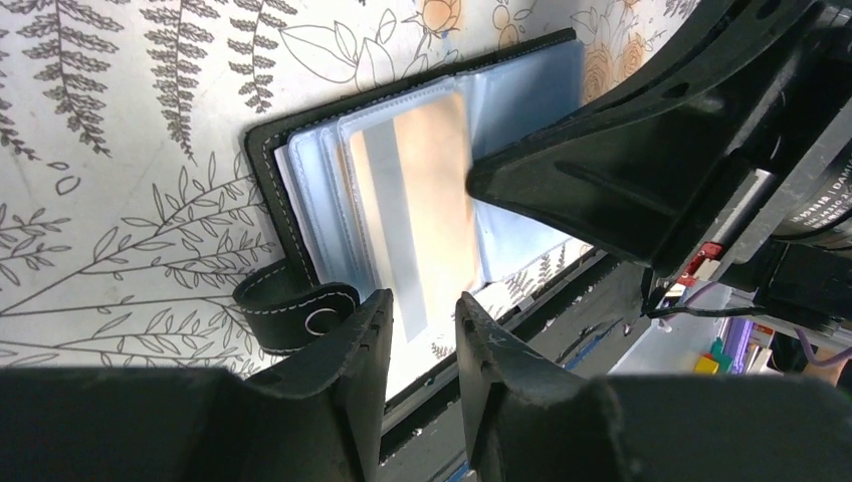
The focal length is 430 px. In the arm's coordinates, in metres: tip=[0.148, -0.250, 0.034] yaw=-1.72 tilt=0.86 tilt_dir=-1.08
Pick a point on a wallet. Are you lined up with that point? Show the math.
Wallet: pixel (362, 161)
Going straight down, the gripper lands at: (389, 281)
Offset right in the image ≈ -0.009 m
Offset up in the image ≈ 0.046 m
Image right, in the arm's axes = (cos(yaw), sin(yaw)) = (cos(-1.72), sin(-1.72)) = (-0.149, -0.989)
Image up, in the arm's axes = (-sin(yaw), cos(yaw)) = (0.989, -0.149)
Move = offset right × image right + offset up × image up = -0.009 × (-0.149, -0.989) + 0.046 × (0.989, -0.149) = (0.047, 0.002) m
Target = tip + move = (0.148, -0.250) + (0.047, 0.002) = (0.195, -0.248) m
Distance to move = √(0.047² + 0.002²) = 0.047 m
Lined up (within 0.02 m)? 0.047 ≥ 0.02, so no
